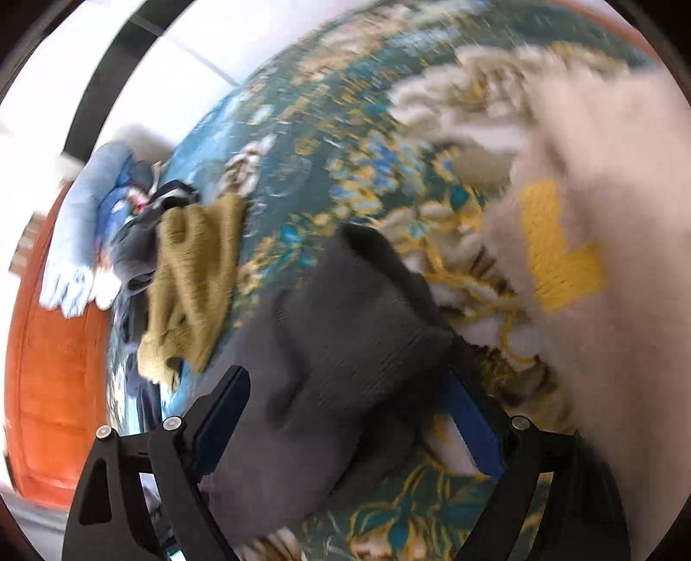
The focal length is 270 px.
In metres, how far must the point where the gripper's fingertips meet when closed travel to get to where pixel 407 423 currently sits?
0.055

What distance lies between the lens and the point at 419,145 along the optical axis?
20.2cm

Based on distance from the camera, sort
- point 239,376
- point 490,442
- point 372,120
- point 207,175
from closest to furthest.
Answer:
point 490,442 < point 239,376 < point 372,120 < point 207,175

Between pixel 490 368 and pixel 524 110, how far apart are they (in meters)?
0.221

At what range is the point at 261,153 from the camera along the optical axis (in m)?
0.370

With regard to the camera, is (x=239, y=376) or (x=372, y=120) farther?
(x=372, y=120)

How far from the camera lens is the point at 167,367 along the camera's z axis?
12.13 inches

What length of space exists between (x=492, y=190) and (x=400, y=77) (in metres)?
0.225

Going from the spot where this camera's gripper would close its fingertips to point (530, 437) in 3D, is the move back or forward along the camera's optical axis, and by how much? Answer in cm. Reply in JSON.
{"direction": "back", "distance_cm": 7.2}

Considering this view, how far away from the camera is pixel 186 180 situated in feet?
2.024

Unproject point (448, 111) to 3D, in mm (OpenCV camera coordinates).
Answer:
(99, -179, 194)

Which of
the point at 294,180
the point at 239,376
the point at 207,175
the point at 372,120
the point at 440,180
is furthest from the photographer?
the point at 207,175

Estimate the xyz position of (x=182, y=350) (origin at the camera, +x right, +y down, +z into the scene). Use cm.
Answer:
(-21.5, 6.9, 30.2)

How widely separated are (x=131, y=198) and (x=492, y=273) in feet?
4.051

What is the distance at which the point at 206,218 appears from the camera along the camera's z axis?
0.319 m

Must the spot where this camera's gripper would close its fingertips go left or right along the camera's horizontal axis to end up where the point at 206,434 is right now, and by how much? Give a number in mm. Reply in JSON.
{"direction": "left", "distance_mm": 45}

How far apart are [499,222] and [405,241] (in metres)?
0.101

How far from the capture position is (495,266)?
146 mm

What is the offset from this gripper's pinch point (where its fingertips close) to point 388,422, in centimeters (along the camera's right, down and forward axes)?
(2.5, 3.7, 1.5)

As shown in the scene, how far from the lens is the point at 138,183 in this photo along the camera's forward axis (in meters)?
0.805

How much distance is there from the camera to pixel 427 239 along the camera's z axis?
177 mm

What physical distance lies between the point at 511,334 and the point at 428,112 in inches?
8.63

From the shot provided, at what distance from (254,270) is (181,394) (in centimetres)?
23.7

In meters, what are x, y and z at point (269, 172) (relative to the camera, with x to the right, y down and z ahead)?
(-0.105, -0.176, 0.332)

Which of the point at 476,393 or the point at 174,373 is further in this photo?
the point at 174,373

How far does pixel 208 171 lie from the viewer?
1.662 ft

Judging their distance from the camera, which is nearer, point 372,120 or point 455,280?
point 455,280
